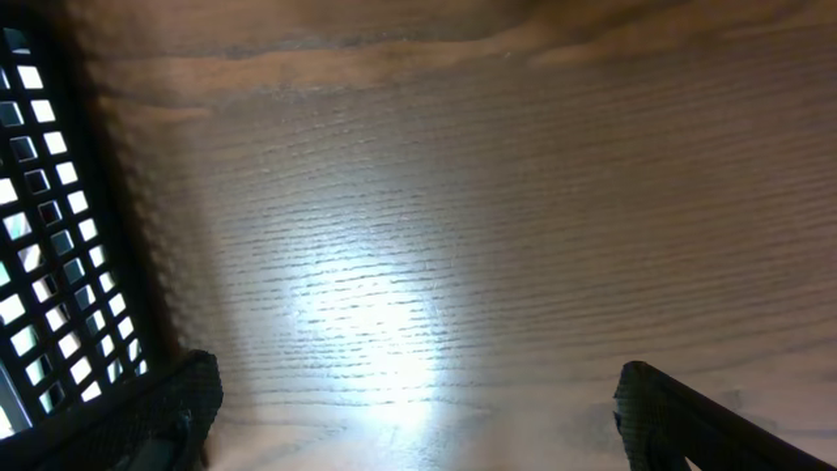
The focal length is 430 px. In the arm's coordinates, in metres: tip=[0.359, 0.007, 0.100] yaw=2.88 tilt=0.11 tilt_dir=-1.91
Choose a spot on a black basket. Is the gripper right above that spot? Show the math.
Black basket: at (38, 262)
Spot straight below the gripper: (413, 232)
Offset right in the picture ~ -0.141 m
Offset up in the picture ~ 0.003 m
Picture right, in the arm's axes = (cos(yaw), sin(yaw)) = (cos(2.88), sin(2.88)) = (-0.966, 0.259)
Picture up, in the arm's axes = (-sin(yaw), cos(yaw)) = (-0.259, -0.966)
Move = offset right * picture right + offset up * picture up = -0.141 * (-0.966, 0.259) + 0.003 * (-0.259, -0.966) = (0.135, -0.039) m
New position = tip + move = (0.359, 0.007) + (0.135, -0.039) = (0.494, -0.032) m
Distance to move = sqrt(0.135**2 + (-0.039)**2) = 0.141 m
Lined up (within 0.02 m)? 0.141 >= 0.02, so no
